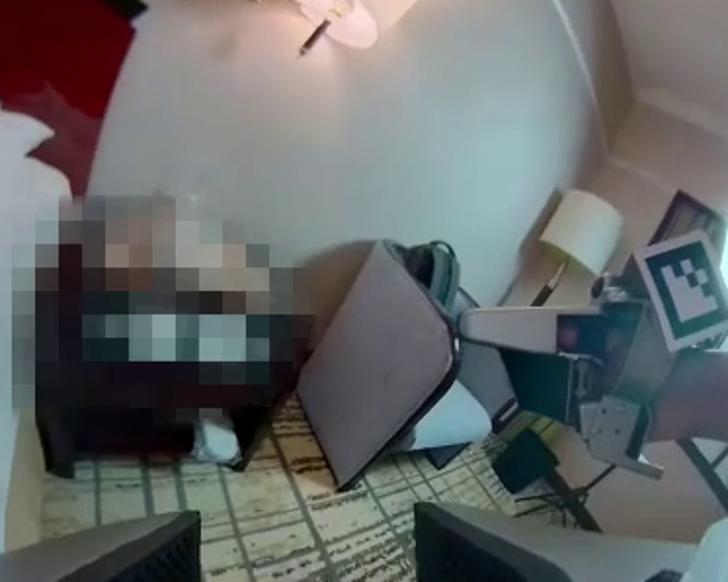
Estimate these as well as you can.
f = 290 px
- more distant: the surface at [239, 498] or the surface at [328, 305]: surface at [328, 305]
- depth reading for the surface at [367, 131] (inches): 39
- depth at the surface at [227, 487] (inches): 25
